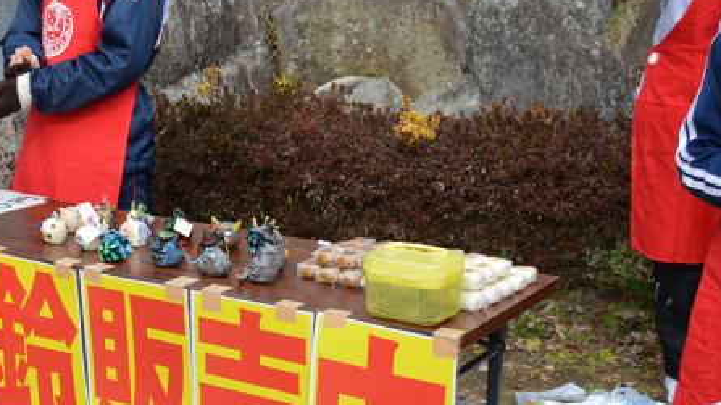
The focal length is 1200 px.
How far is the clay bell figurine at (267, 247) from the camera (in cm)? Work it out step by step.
Edge pixels: (268, 219), (263, 283)
Real span ~ 19.2 cm
Apparent span = sqrt((268 - 263)**2 + (283 - 219)**2) = 64 px
Depth = focal length * real span / apparent span = 1200 * 19.2 / 64 = 360.0 cm
